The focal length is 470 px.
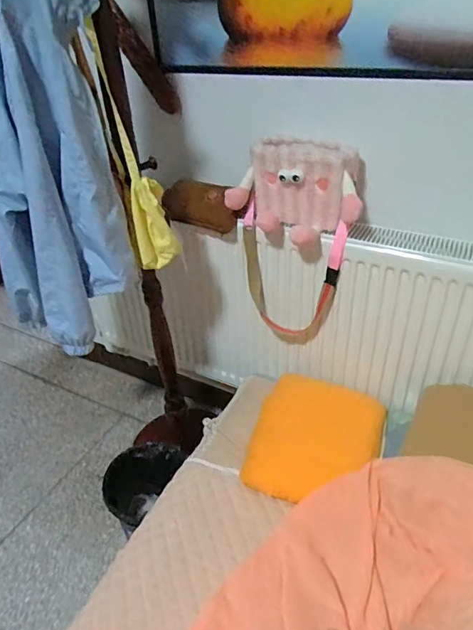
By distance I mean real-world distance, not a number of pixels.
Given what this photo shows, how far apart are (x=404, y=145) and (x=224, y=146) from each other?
538 millimetres

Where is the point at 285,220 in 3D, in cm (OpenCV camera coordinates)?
(11.9, -22.9, 114.6)

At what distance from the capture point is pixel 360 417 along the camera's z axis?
1.136m

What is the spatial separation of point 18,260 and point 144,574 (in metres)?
0.722

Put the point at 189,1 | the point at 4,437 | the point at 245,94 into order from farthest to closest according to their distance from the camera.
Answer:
the point at 4,437 > the point at 245,94 > the point at 189,1

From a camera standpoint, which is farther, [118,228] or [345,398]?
[345,398]

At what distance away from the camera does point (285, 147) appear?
1.092 metres

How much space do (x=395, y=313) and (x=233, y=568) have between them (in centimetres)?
66.7

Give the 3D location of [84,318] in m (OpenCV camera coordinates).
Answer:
(-0.334, 0.009, 1.032)

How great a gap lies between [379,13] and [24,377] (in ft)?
6.237

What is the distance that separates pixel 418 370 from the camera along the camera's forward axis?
118.0cm

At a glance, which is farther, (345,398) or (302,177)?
(345,398)

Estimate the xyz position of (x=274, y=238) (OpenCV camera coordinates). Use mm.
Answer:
(94, -191, 1177)

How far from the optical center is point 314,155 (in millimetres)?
1024

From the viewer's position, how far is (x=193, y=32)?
1.179 m

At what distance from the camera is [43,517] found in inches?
58.84

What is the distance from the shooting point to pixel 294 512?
97.4cm

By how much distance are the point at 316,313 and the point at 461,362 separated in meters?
0.361

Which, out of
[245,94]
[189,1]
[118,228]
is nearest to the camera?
[118,228]

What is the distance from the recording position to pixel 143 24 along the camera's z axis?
1.212 meters

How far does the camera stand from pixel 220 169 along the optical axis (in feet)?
4.588

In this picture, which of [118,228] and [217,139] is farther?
[217,139]

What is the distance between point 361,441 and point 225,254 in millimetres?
597
